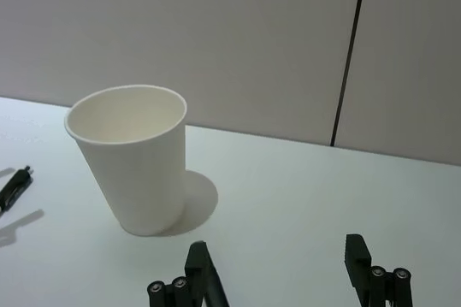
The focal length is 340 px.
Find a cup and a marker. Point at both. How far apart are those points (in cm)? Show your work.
Cup: at (129, 157), depth ≈ 24.1 cm
Marker: at (215, 303), depth ≈ 25.0 cm
Difference across the image ≈ 12.5 cm
Depth difference = 25.0 - 24.1 = 0.9 cm
Total distance = sqrt(difference across the image^2 + depth difference^2) = sqrt(12.5^2 + 0.9^2) = 12.5 cm
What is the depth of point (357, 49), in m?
0.339
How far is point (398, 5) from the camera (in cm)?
30.5
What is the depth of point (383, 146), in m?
0.408
